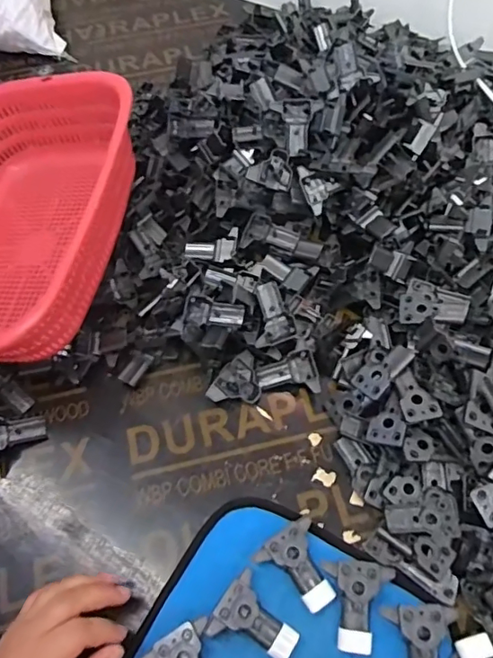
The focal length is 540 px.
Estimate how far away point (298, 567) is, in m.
0.437
